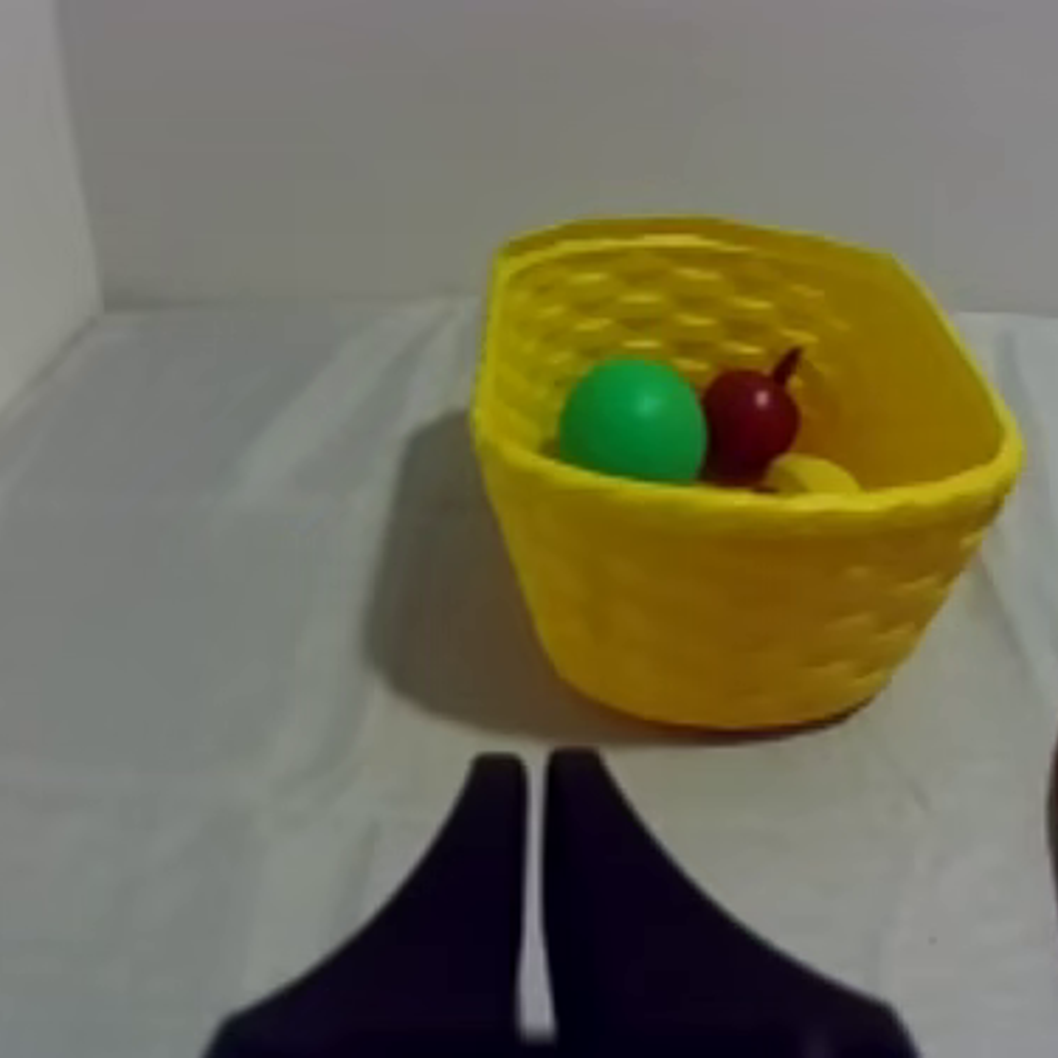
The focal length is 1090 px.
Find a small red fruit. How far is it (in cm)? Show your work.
Location: (747, 417)
Edges: (707, 417), (800, 417)
Size in pixels = 800 − 707 = 93 px
True size ≈ 4.3 cm
Depth = focal length × true size / size in pixels = 1090 × 4.3 / 93 = 50.4 cm
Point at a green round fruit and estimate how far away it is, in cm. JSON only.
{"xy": [634, 423], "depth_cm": 46.0}
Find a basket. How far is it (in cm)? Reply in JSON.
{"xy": [747, 606], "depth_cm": 33.9}
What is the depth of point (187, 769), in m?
0.384
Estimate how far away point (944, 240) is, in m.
0.648
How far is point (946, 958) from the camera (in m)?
0.295
